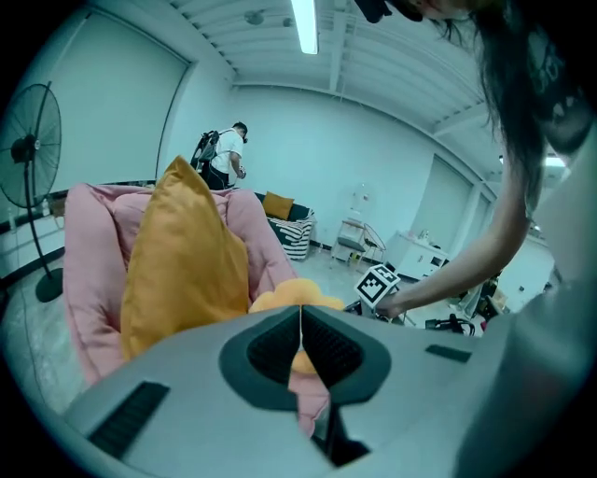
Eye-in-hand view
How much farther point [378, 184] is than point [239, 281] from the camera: 178cm.
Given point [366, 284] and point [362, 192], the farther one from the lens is point [362, 192].
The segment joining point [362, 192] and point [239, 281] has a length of 218cm.
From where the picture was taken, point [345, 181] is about 219cm away.
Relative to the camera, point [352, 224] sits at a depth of 206cm.
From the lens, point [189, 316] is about 15cm away.
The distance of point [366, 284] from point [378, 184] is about 240cm.
